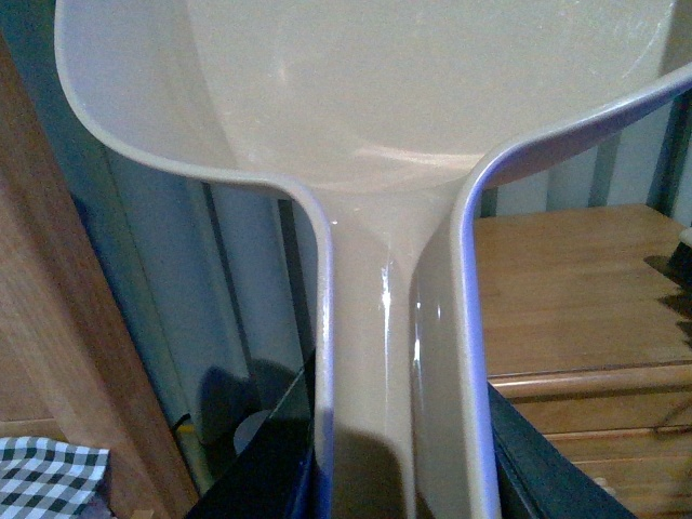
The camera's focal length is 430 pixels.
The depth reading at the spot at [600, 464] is forty-nine centimetres.
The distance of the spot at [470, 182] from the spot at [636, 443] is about fifty-four centimetres.
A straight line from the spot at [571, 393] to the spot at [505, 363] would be seven centimetres long.
